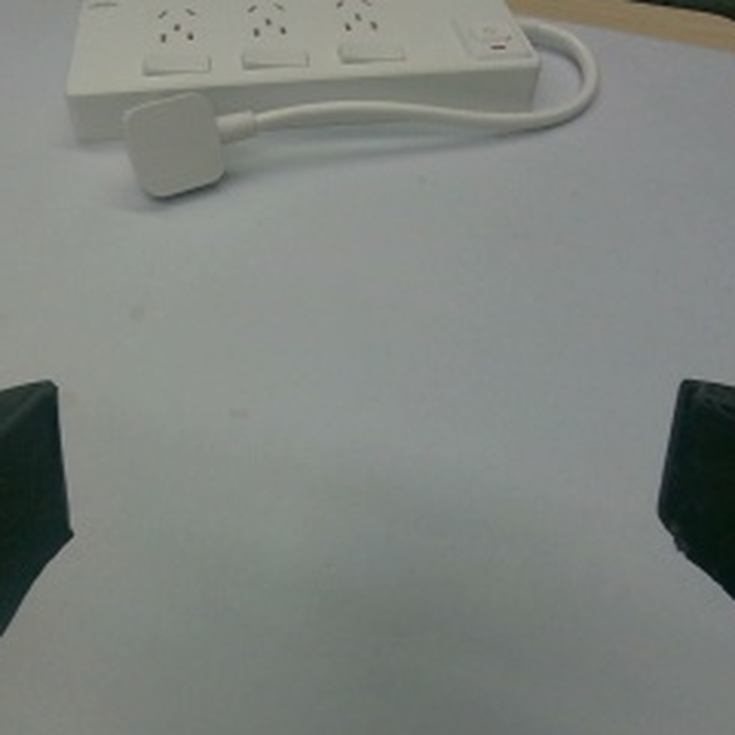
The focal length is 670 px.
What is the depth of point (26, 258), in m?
0.258
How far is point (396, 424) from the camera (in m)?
0.212
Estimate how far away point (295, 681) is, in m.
0.166
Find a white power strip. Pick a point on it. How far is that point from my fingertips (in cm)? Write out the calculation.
Where the fingertips would meet: at (351, 405), depth ≈ 11.2 cm
White power strip: at (271, 53), depth ≈ 30.1 cm
Ahead = object depth - fingertip depth = 30.1 - 11.2 = 18.9 cm
Right of the fingertips ≈ -2.1 cm
Down from the fingertips ≈ -14.8 cm
Total distance = √(ahead² + right² + down²) = √(18.9² + (-2.1)² + (-14.8)²) = 24.1 cm
